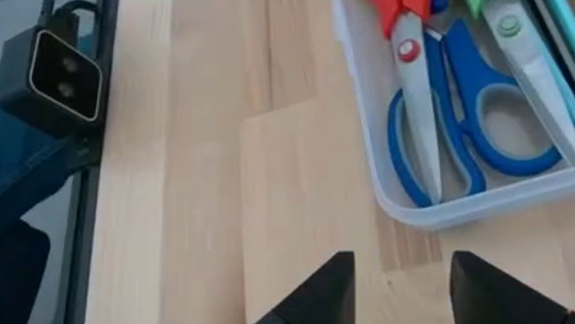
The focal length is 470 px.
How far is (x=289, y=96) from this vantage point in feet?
0.858

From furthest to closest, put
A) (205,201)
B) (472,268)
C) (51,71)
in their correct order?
(51,71) > (205,201) > (472,268)

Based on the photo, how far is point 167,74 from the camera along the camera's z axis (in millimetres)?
306

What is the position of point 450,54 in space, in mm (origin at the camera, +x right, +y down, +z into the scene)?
(77, -51, 216)

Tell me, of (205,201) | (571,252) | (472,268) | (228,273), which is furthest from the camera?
(205,201)

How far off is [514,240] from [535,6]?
114mm

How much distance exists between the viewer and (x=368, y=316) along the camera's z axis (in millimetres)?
195

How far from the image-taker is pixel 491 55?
21.5cm

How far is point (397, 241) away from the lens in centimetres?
20.3

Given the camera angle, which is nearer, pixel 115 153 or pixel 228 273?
pixel 228 273

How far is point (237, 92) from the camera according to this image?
0.910 ft

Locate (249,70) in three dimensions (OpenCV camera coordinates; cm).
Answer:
(-2.1, -5.2, 28.1)

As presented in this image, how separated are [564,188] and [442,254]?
0.191ft

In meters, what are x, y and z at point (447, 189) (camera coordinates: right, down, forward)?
(0.069, 0.012, 0.194)

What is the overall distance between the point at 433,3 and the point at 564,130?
96 millimetres

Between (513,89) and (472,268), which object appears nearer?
(472,268)

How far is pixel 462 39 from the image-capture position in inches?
8.45

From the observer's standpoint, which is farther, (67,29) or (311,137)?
(67,29)

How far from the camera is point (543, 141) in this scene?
18.5 cm

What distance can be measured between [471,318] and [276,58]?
0.215 meters

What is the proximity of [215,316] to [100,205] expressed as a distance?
103 millimetres

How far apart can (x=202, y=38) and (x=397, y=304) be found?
204 millimetres

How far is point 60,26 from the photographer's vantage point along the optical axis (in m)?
0.310
